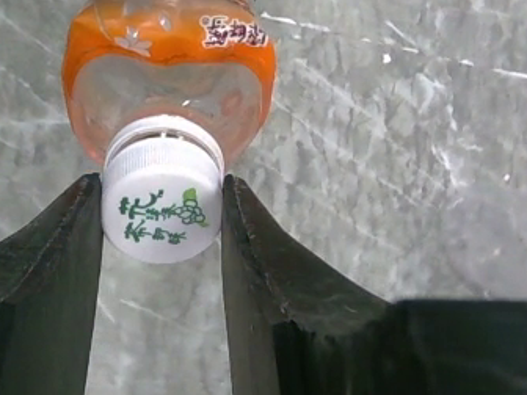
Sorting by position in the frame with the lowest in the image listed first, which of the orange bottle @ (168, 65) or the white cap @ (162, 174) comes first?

The white cap

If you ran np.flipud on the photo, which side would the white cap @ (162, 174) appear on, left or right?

Left

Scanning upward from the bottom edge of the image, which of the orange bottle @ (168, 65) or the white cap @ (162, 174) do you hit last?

The orange bottle

